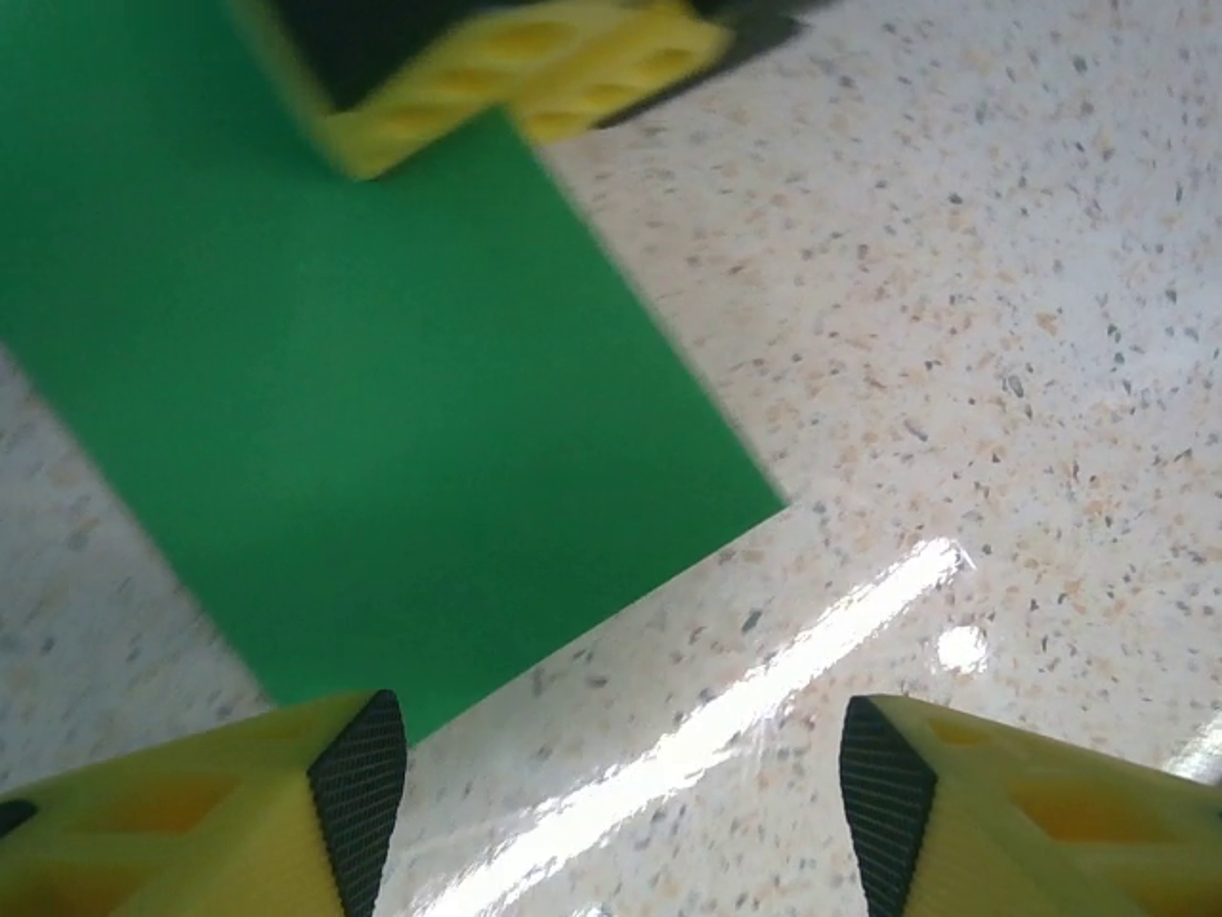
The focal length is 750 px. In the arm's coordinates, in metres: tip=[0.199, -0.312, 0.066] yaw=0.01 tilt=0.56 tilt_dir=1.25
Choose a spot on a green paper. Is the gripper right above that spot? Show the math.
Green paper: at (388, 409)
Going straight down, the gripper lands at: (567, 646)
Gap right in the image ≈ -0.033 m
Gap up in the image ≈ 0.044 m
Image right, in the arm's axes = (cos(yaw), sin(yaw)) = (cos(0.01), sin(0.01)) = (1.000, 0.010)
Image up, in the arm's axes = (-sin(yaw), cos(yaw)) = (-0.010, 1.000)
Move = gap right · image right + gap up · image up = -0.033 · (1.000, 0.010) + 0.044 · (-0.010, 1.000) = (-0.033, 0.044) m
Target = tip + move = (0.199, -0.312) + (-0.033, 0.044) = (0.166, -0.268) m
Length of the move = √((-0.033)² + 0.044²) = 0.055 m
Lined up (within 0.02 m)? 0.055 ≥ 0.02, so no
